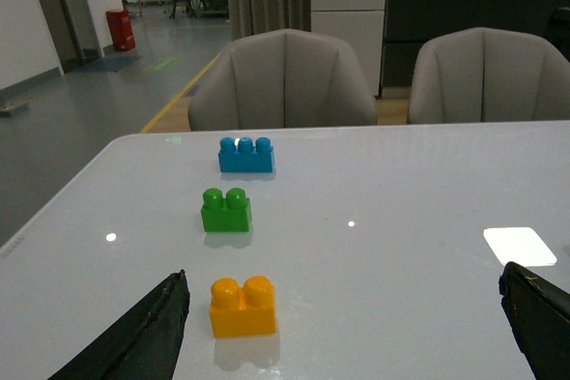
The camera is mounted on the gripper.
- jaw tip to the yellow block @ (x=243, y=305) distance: 11.7 in
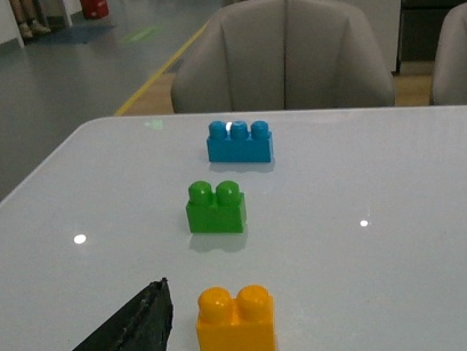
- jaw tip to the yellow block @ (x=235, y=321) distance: 11.6 in
